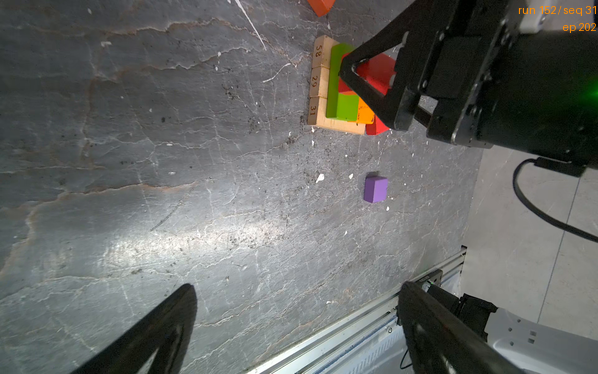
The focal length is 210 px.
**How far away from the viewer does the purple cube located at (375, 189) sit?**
27.7 centimeters

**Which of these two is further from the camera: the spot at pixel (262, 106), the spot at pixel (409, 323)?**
The spot at pixel (262, 106)

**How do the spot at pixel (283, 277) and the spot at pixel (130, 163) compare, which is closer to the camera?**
The spot at pixel (130, 163)

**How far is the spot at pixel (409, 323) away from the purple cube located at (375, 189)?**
20.1 centimeters

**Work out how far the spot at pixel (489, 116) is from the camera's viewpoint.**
11.4 centimeters

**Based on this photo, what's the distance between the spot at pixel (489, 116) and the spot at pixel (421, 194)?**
31.9 centimeters

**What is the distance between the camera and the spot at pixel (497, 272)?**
61.2 centimeters

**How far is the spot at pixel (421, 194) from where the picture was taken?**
39.8 centimeters

